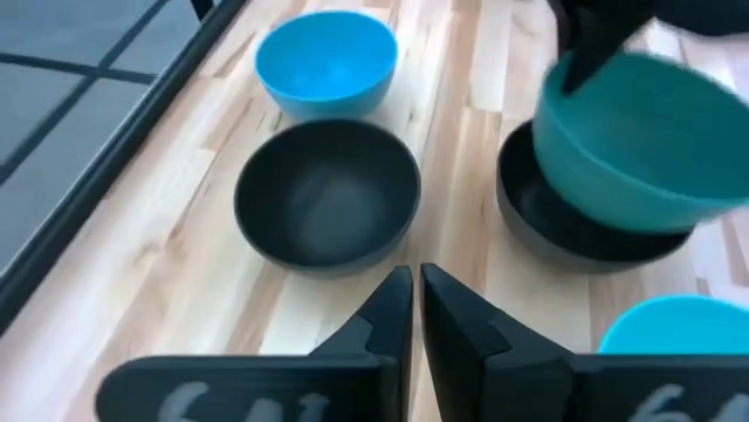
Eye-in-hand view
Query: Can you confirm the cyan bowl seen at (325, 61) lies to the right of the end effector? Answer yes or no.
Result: No.
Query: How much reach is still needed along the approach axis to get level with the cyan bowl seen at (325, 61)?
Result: 0.393 m.
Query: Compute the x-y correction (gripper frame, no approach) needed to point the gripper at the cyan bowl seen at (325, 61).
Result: Left 0.074 m and up 0.074 m.
